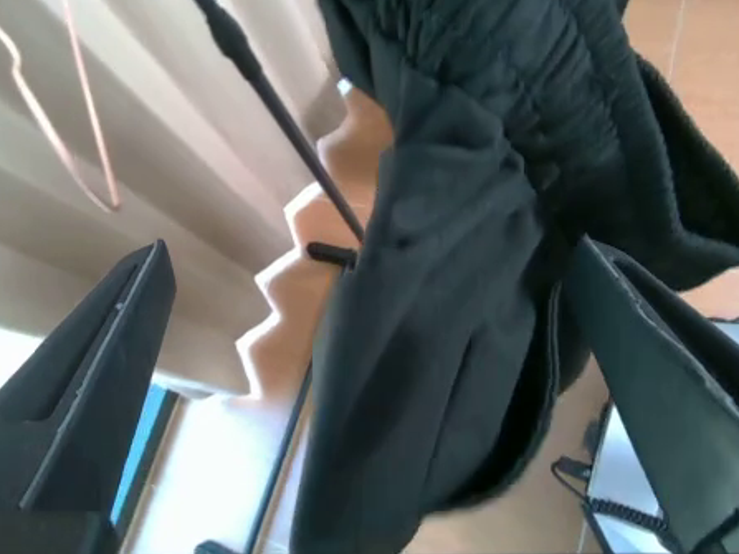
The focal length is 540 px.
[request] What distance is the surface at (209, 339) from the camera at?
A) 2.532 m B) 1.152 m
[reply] B) 1.152 m
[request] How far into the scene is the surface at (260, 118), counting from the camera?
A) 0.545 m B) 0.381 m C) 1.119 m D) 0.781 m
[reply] C) 1.119 m
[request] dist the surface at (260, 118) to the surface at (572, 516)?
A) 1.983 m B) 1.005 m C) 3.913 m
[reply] B) 1.005 m
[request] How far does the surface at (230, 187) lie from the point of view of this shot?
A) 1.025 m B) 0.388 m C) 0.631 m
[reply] A) 1.025 m
